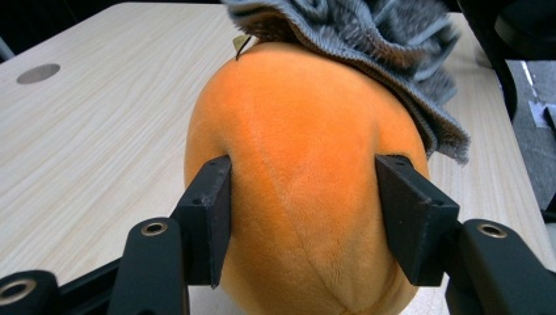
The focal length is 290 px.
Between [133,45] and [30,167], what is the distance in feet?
0.73

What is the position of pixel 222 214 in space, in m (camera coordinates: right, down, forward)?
(-0.016, 0.016, 0.080)

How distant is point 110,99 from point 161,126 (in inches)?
3.52

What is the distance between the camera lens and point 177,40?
39.2 centimetres

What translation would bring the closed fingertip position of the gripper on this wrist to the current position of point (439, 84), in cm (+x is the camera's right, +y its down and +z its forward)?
(7.6, -4.6, 3.7)

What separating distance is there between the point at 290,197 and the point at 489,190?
17.3 centimetres

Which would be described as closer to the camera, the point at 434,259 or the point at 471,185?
the point at 434,259

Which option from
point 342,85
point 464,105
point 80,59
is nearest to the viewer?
point 342,85

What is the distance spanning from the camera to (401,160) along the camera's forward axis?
0.09m

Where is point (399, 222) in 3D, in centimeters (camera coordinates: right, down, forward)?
(3.4, 1.8, 8.0)

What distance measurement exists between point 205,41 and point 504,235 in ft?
1.29

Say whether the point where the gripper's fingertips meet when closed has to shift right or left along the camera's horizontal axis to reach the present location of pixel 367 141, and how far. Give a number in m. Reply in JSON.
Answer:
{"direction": "right", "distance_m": 0.019}

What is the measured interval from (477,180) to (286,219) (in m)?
0.18

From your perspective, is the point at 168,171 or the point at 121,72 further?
the point at 121,72

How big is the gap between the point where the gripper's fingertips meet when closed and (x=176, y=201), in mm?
124

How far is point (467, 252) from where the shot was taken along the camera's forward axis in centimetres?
6.1

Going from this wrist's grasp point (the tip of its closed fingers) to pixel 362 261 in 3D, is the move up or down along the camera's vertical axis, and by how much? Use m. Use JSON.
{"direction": "down", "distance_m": 0.023}

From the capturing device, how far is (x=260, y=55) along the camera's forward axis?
104mm

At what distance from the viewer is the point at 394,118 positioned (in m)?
0.10

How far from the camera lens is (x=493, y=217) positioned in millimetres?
174

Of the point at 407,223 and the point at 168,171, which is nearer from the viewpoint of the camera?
the point at 407,223

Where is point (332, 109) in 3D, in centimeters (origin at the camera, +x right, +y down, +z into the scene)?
(1.7, -1.5, 9.1)

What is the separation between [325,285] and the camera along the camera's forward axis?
0.08m

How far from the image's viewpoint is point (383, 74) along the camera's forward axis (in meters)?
0.11

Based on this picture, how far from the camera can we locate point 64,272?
17.4cm

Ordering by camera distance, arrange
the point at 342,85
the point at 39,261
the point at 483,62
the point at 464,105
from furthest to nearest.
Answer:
the point at 483,62 → the point at 464,105 → the point at 39,261 → the point at 342,85

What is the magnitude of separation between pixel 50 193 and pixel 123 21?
13.96 inches
